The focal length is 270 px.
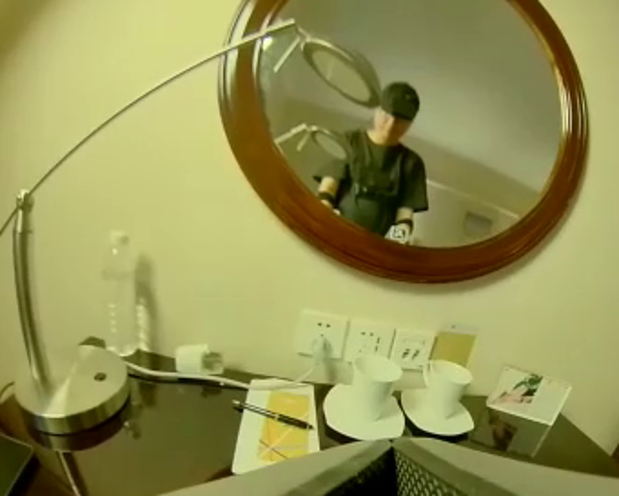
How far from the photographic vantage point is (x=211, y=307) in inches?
20.11

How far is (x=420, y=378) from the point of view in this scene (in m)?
0.505

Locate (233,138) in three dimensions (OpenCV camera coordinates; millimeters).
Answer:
(-131, -181, 469)

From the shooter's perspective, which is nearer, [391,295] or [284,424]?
[284,424]

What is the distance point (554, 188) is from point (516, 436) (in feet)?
1.794

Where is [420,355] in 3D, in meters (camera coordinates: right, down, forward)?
(0.222, 0.221, 0.502)

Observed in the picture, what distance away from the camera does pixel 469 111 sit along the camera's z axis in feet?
1.508

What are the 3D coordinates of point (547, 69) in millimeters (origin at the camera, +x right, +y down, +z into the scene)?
(505, -452, 441)

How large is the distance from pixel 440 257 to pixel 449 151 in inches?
8.02

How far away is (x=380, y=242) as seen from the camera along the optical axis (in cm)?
47.3

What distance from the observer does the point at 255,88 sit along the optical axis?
463 millimetres

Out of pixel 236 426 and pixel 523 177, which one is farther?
pixel 523 177

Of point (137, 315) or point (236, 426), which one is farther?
point (137, 315)

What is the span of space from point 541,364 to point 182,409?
0.799m

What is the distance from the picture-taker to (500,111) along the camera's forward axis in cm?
45.6

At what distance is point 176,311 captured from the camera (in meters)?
0.514

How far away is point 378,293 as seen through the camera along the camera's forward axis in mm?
499

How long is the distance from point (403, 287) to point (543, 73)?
60.2cm

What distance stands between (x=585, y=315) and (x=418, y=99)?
0.694 meters

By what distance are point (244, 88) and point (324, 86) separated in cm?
13.4

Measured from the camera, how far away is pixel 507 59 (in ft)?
1.462
